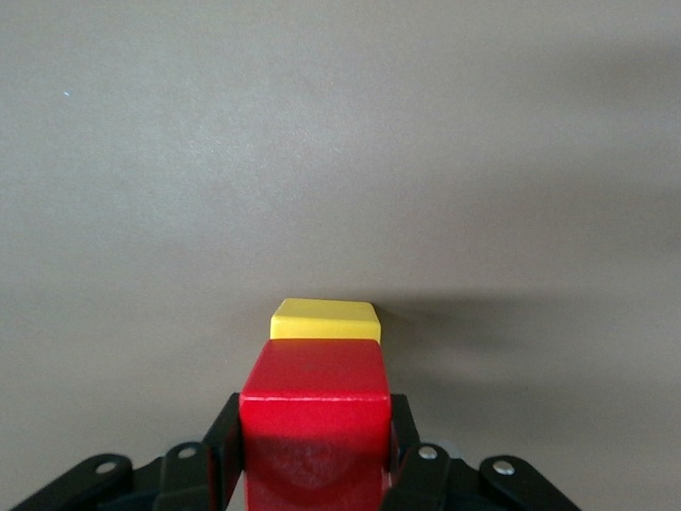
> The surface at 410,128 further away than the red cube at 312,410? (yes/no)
yes
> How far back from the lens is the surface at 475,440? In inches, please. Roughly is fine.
about 9 inches
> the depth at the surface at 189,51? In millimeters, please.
about 214 millimeters
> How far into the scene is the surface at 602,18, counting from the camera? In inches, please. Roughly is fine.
about 8 inches
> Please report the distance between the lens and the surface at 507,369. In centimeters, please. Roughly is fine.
about 23 centimeters
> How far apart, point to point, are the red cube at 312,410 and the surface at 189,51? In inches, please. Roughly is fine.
about 8 inches
